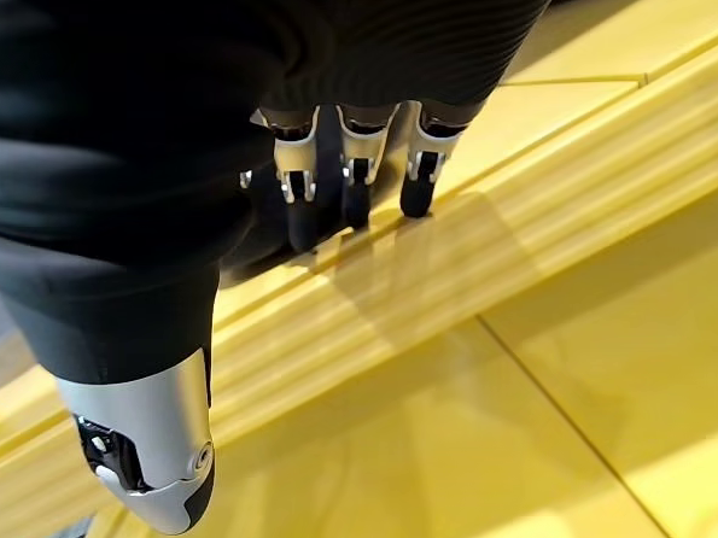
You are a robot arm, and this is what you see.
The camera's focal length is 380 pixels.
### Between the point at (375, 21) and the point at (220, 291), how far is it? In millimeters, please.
133

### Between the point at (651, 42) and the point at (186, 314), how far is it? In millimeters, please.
199

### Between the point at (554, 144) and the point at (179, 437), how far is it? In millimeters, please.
143

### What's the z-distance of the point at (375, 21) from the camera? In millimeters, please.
64

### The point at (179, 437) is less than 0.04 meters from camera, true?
no

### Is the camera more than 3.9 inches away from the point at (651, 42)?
yes

